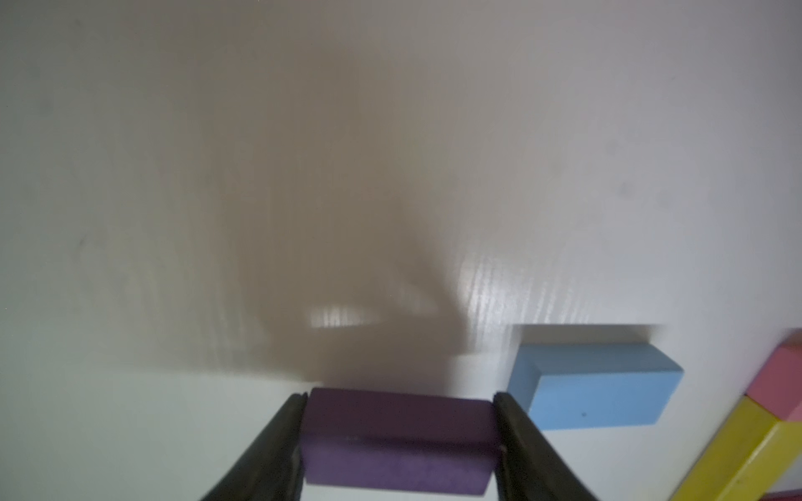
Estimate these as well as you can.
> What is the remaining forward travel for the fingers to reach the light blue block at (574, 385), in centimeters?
0.6 centimeters.
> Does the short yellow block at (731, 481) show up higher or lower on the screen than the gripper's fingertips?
Lower.
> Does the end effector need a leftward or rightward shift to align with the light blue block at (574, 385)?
Right.
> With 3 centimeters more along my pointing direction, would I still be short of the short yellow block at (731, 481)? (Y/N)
N.
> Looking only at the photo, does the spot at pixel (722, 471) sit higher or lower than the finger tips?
Lower.
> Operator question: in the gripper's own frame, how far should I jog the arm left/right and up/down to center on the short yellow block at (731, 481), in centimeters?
Right by 16.9 centimeters, then down by 7.5 centimeters.
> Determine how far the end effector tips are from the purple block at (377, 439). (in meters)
0.017 meters.
